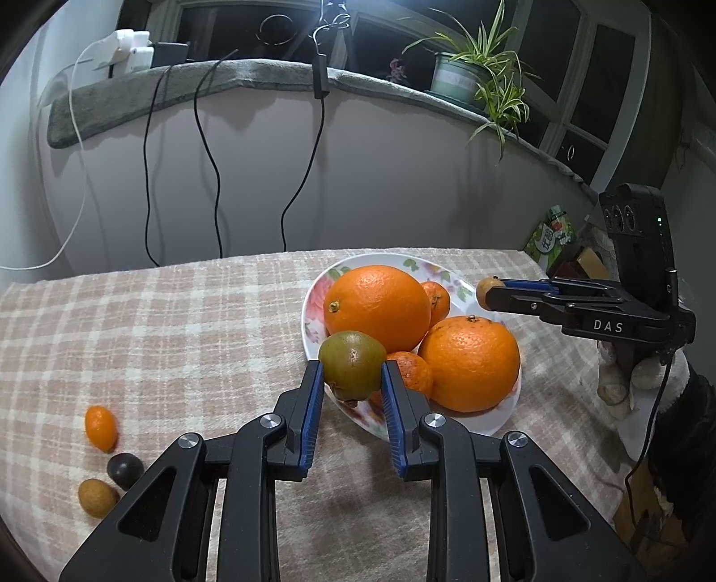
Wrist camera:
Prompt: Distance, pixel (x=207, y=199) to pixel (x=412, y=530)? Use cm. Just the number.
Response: 45.9

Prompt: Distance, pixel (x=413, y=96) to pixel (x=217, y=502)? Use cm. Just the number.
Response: 51.9

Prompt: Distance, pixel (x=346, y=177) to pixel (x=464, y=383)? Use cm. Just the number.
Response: 38.0

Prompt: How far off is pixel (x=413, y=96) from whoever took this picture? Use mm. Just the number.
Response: 340

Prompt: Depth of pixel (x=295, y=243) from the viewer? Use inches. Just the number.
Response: 19.1

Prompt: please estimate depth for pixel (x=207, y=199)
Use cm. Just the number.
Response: 36.2

